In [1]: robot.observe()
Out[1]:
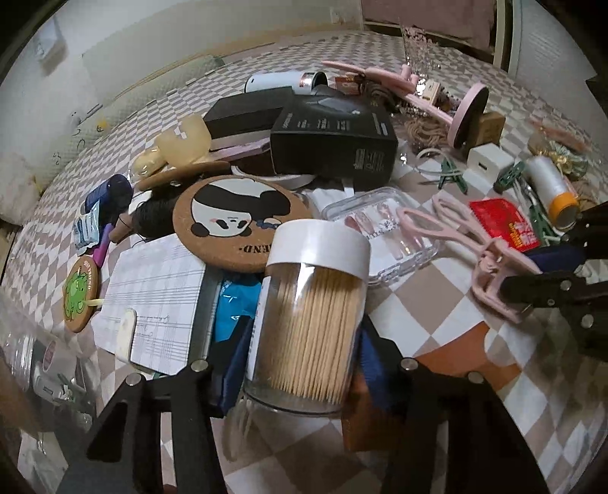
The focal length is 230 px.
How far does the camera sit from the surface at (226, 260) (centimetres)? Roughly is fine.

12

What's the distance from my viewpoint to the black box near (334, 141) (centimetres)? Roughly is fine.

16

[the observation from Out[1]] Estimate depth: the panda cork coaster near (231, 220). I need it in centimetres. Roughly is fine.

14

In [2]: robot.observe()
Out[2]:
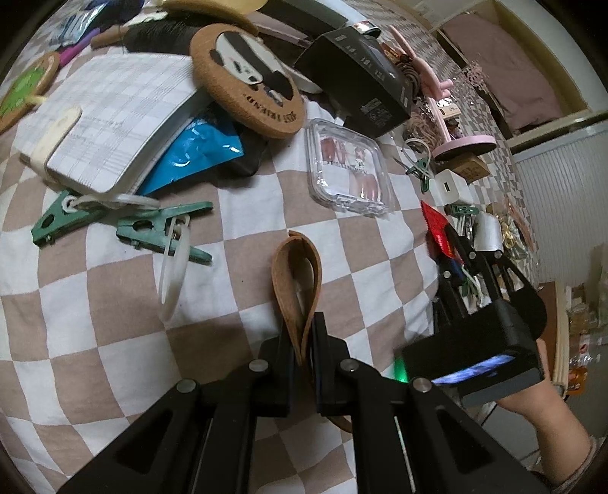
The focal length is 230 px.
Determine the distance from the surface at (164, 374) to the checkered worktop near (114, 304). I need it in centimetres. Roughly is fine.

4

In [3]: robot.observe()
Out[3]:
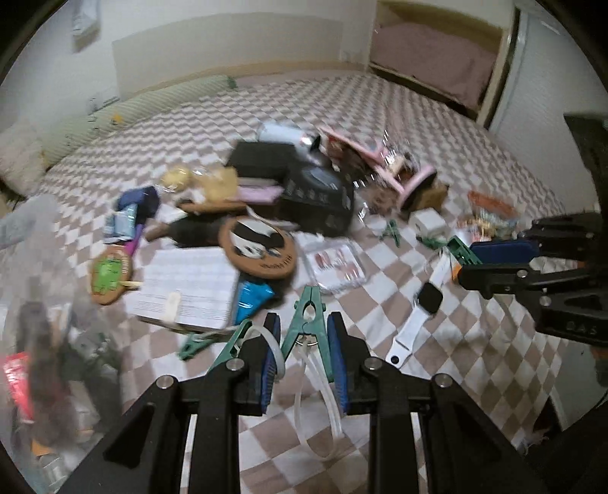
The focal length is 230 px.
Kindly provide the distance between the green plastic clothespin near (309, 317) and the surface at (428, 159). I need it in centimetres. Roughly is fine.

58

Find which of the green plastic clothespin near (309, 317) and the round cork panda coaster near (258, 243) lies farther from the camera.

round cork panda coaster

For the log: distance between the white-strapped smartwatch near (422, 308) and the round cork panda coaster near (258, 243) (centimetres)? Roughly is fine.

22

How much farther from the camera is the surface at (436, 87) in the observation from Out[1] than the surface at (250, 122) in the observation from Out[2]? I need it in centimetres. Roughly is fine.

11

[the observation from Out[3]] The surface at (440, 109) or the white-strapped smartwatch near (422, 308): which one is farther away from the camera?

surface at (440, 109)

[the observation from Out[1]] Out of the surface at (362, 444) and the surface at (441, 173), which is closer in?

surface at (362, 444)

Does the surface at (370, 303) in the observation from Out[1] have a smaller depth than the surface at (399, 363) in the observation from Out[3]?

Yes

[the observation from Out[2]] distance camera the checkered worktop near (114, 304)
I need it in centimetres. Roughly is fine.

8

